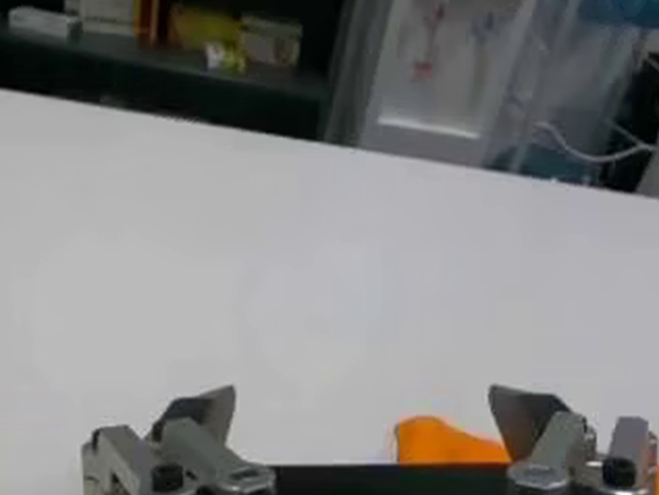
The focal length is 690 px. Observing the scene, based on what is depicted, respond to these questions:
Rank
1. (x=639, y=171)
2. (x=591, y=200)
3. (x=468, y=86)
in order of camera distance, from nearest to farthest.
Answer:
1. (x=591, y=200)
2. (x=468, y=86)
3. (x=639, y=171)

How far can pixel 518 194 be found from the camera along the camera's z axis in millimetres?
472

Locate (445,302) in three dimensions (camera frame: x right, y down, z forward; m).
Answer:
(0.058, 0.028, 0.344)

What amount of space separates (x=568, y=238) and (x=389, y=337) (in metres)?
0.18

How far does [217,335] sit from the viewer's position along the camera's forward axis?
289 mm

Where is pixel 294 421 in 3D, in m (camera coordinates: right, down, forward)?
(-0.013, 0.065, 0.259)

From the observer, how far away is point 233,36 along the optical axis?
1.61 m

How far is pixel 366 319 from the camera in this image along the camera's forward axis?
32.0cm

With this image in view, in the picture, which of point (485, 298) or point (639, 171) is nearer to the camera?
point (485, 298)

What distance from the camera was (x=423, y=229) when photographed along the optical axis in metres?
0.40

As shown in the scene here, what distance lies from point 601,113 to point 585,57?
0.556 feet

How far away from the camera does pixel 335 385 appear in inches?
11.00

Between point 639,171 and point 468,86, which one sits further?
point 639,171

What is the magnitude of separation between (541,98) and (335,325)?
1.67 metres

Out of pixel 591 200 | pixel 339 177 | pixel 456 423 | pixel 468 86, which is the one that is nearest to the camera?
pixel 456 423

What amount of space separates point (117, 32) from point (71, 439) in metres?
1.51

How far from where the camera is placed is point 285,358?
0.29 m

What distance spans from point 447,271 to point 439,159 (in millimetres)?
1197

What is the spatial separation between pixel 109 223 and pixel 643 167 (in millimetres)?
1543

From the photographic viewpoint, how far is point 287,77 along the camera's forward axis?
1.57 meters

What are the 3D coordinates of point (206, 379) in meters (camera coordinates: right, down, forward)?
(-0.048, 0.051, 0.267)

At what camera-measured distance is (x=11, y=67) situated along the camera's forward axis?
1.68m

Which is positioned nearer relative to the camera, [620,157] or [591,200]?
[591,200]
